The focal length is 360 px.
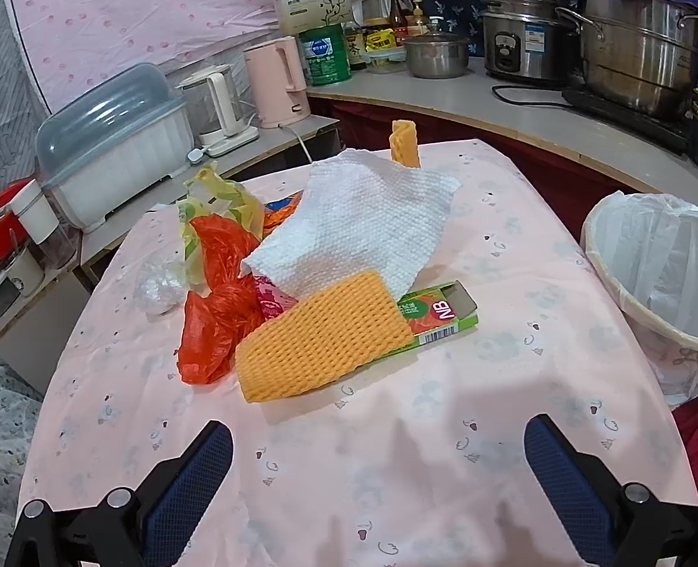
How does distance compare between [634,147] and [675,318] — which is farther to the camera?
[634,147]

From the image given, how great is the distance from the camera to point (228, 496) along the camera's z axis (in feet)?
0.72

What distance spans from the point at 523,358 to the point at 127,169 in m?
0.86

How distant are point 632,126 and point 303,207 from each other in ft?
2.09

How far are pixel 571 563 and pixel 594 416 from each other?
0.11m

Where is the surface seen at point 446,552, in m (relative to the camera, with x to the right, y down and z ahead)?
(0.056, 0.162, 0.166)

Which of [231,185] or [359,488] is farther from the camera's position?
[231,185]

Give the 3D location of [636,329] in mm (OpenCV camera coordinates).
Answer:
(264, 37, 250)

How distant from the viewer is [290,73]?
0.78m

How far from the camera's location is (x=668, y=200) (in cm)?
32.5

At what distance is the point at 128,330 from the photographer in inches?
15.14

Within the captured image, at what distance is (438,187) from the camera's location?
26.8cm

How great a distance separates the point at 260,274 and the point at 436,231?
14.3 centimetres

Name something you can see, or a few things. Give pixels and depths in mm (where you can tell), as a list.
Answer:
- orange foam net (316, 336)
- green carton (442, 316): 276 mm
- pink worktop (421, 549): 171 mm
- white paper towel (357, 223): 294 mm
- orange plastic bag (218, 298): 307 mm

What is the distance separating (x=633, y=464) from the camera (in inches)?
6.55

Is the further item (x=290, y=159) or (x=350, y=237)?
(x=290, y=159)

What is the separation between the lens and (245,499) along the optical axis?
215mm

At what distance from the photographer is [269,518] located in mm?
203
